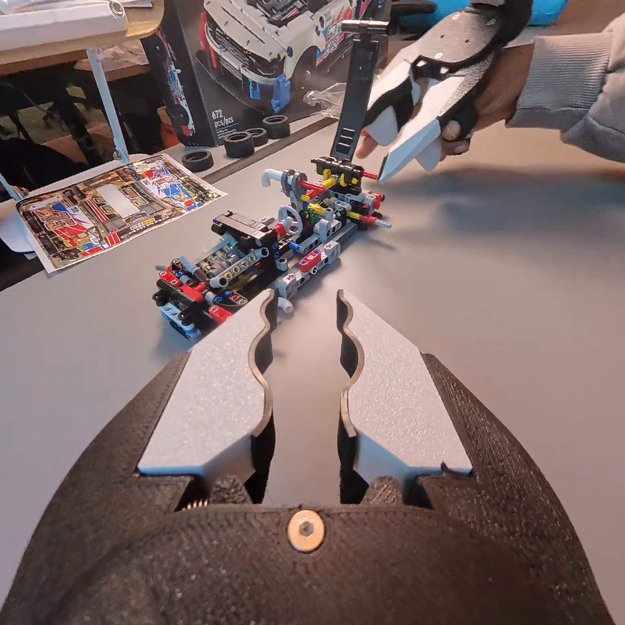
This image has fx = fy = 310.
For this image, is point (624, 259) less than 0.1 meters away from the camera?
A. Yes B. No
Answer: B.
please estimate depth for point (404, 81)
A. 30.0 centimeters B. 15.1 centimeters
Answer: A.
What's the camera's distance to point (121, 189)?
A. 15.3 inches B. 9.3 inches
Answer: A.
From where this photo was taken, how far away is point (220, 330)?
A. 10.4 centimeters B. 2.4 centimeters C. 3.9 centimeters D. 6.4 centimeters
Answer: A.
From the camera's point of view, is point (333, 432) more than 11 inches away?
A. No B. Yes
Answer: A.
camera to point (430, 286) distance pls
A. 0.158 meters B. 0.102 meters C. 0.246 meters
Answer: C.
